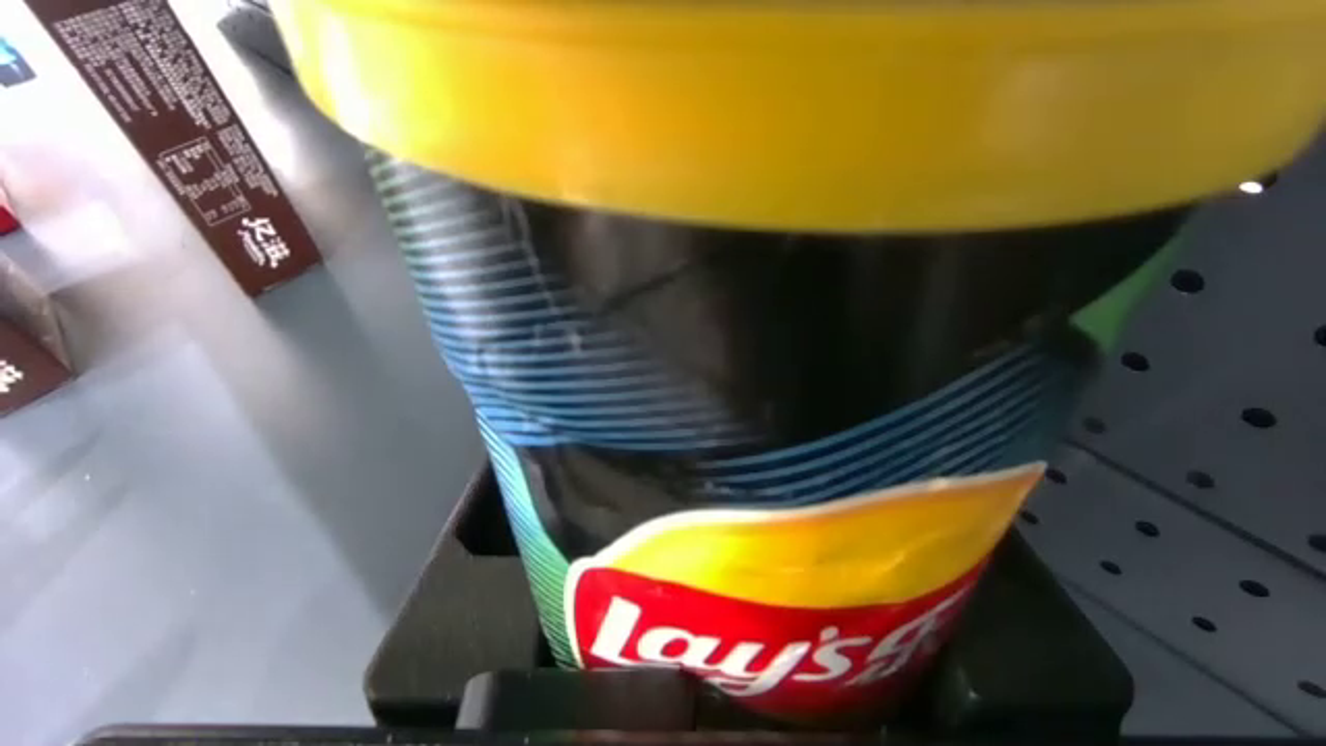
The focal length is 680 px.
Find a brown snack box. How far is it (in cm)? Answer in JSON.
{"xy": [187, 125], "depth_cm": 30.4}
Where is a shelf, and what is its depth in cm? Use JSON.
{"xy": [208, 456], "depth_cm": 29.7}
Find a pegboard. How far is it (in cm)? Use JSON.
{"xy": [1225, 456], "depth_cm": 15.5}
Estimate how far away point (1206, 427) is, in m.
0.155
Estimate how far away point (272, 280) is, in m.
0.365
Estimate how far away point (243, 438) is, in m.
0.302
